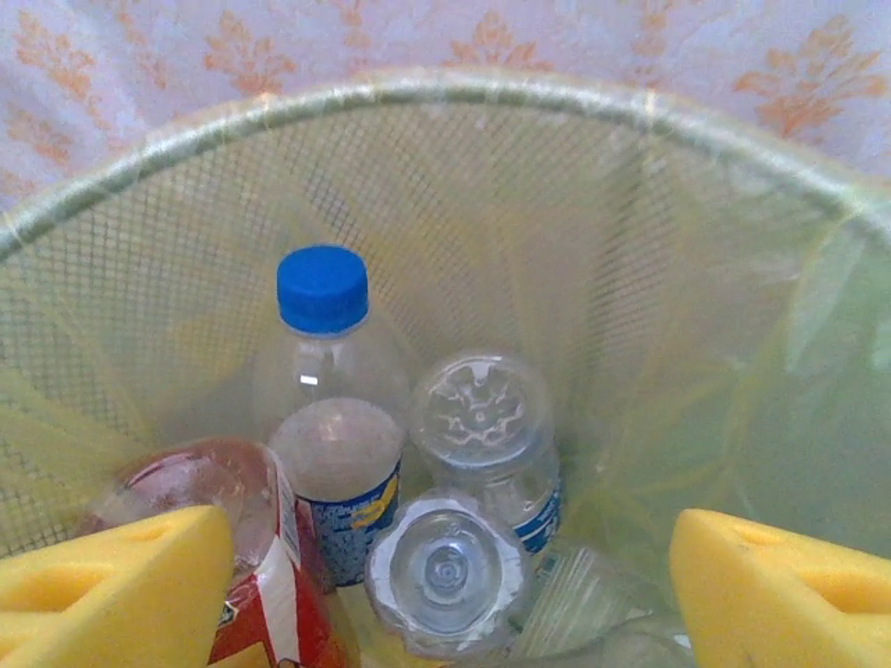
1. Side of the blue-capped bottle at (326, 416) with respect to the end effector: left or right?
left
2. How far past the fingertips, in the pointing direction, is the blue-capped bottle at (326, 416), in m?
approximately 0.097 m
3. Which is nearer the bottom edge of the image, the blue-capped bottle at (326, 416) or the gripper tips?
the gripper tips
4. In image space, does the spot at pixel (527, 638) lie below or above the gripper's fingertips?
below
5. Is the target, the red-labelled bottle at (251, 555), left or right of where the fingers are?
left
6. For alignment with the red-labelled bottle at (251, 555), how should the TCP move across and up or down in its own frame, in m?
left 0.062 m, then down 0.063 m
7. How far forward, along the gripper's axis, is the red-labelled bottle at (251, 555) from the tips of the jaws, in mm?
approximately 50 mm
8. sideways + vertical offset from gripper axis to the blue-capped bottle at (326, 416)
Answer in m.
left 0.046 m, then down 0.043 m
